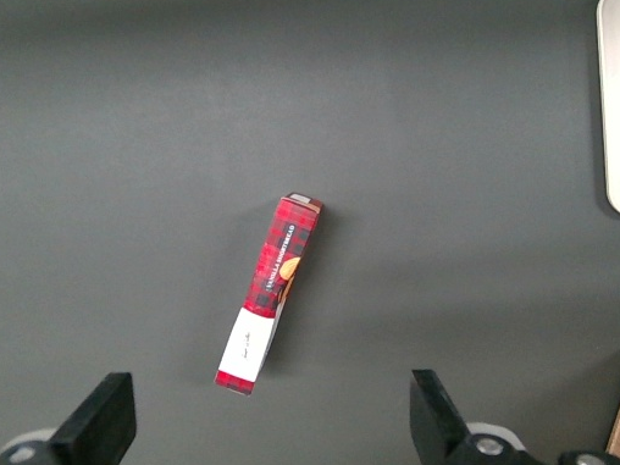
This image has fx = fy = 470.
The photo places point <205, 455> at a depth of 60.5 centimetres.
Seen from the camera, point <60, 88> lies at a depth of 54.9 centimetres.
The photo places point <241, 288> at a depth of 57.4 centimetres.
Along the camera's viewing axis, point <82, 288> is 57.9 centimetres out.
Measured in 3D, the distance from point <333, 60> to point <167, 337> is 38.7 centimetres.
Along the camera's viewing axis, point <333, 60> is 53.4 centimetres out.
The scene depth at point <167, 337> is 58.6 centimetres.
